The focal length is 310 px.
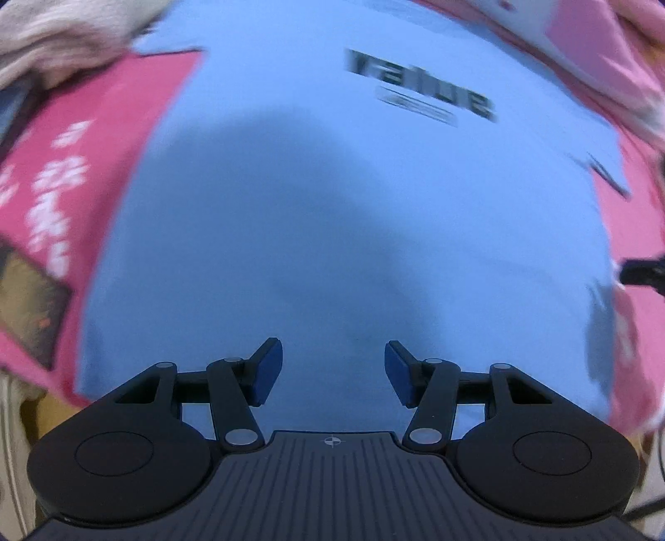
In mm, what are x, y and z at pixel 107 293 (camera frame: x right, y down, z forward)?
(-163, 9, 178)

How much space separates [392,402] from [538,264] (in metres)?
0.181

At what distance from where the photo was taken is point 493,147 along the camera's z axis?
26.8 centimetres

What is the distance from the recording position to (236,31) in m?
0.263

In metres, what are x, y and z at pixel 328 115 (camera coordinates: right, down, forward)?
(-0.008, -0.142, 0.241)

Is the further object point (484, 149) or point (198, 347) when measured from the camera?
point (484, 149)

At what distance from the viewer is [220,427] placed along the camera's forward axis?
0.063 m

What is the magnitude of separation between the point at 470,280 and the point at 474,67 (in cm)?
29.6

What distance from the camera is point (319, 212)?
0.716 ft

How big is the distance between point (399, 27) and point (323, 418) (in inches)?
17.40

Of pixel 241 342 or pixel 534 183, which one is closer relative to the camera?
pixel 241 342

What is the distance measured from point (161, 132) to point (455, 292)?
10.85 inches

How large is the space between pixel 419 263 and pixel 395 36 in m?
0.299

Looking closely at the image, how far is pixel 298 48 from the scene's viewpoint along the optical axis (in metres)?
0.263

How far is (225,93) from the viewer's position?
0.233 meters

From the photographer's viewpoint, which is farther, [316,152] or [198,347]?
[316,152]

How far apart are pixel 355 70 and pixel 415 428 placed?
1.037 feet

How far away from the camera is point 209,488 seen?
0.144 ft

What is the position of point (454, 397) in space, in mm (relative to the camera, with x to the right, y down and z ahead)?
(32, 32, 77)

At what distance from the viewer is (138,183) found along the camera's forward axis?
0.201 m

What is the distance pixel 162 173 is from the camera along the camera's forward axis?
207mm
